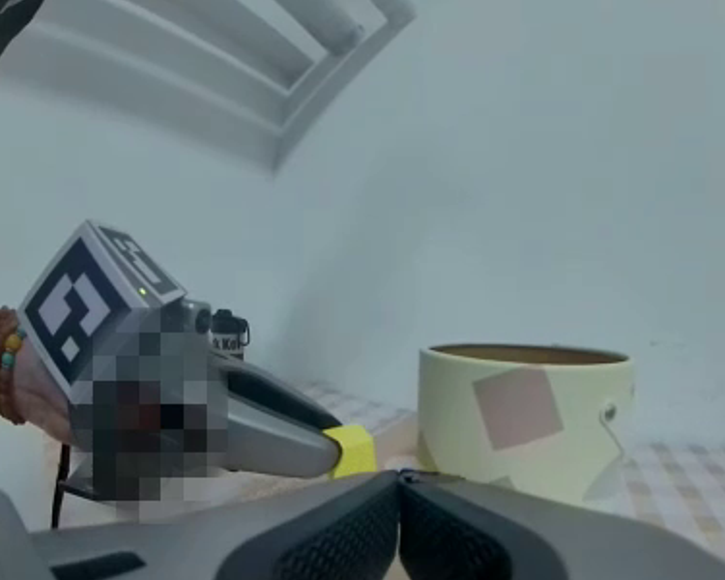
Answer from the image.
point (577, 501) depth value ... 4.8in
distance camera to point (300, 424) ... 6.2in
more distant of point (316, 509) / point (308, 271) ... point (308, 271)
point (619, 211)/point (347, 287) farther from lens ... point (347, 287)
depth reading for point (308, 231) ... 33.5in
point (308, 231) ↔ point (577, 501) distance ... 33.0in
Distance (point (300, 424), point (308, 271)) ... 27.5in
